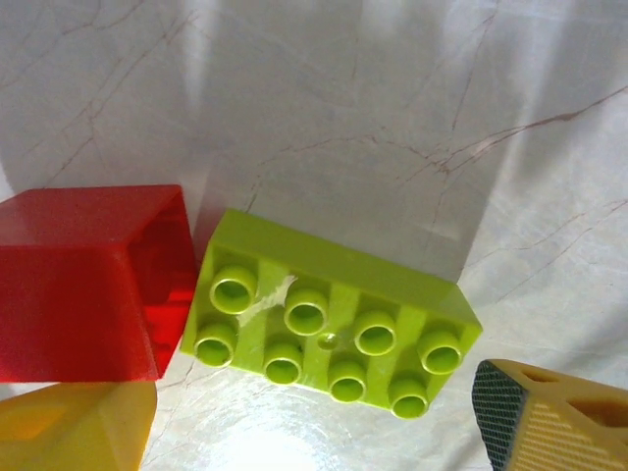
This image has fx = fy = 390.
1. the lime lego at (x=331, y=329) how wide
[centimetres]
Approx. 4 centimetres.
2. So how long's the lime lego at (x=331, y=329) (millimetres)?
Approx. 61 millimetres.
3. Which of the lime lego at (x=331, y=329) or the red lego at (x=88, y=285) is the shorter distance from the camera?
The red lego.
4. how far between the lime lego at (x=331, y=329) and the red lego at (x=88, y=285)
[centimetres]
Approx. 5 centimetres.
